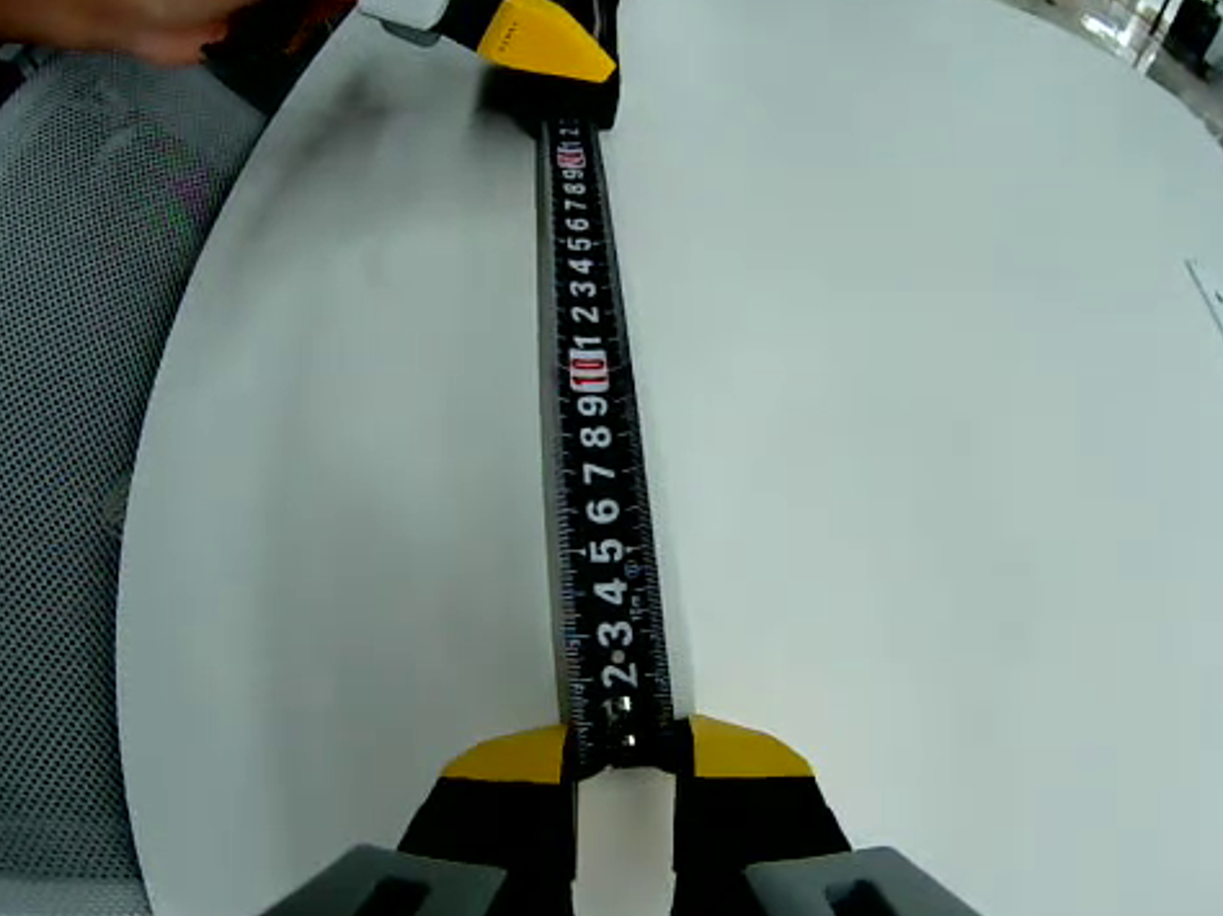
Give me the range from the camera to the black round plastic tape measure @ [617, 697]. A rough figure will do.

Around 11 cm.

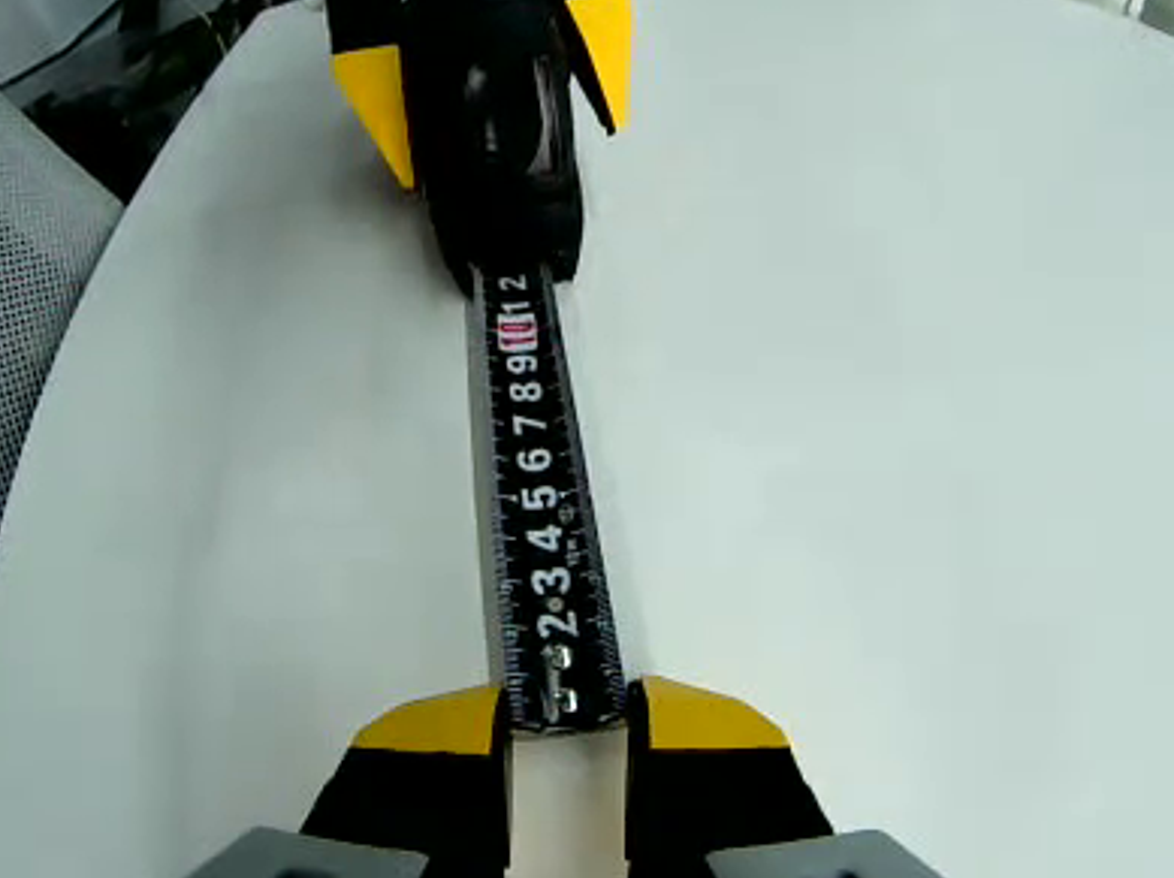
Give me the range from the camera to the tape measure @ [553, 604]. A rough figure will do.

Around 13 cm.

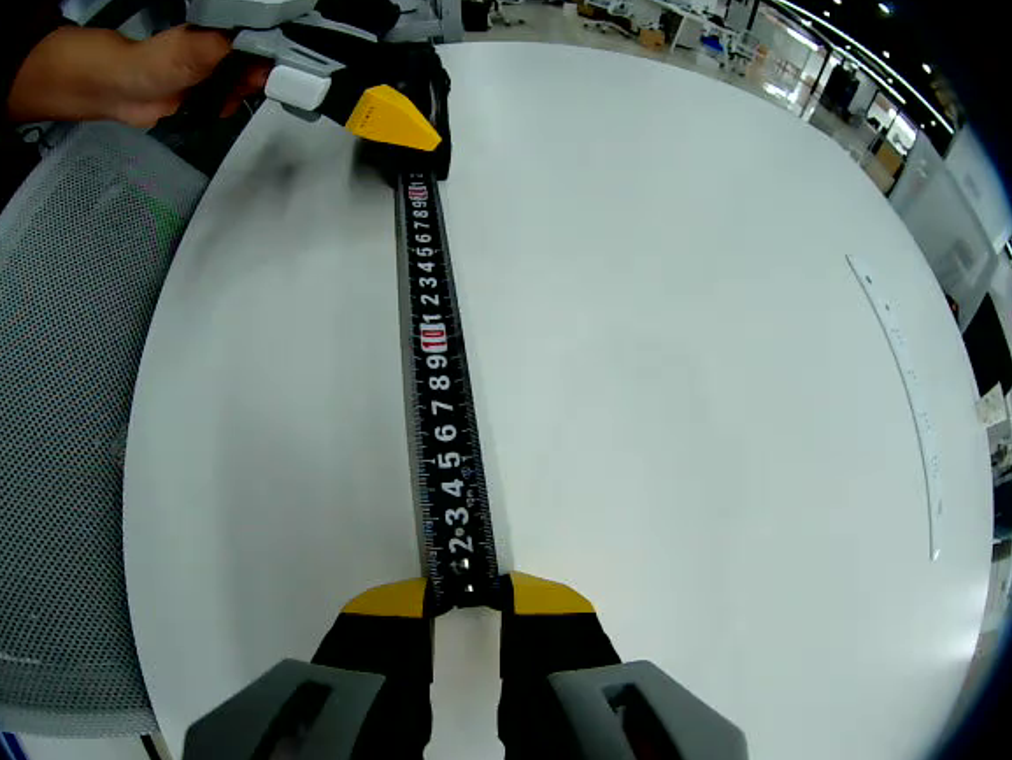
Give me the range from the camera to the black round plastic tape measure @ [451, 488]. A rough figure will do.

Around 12 cm.

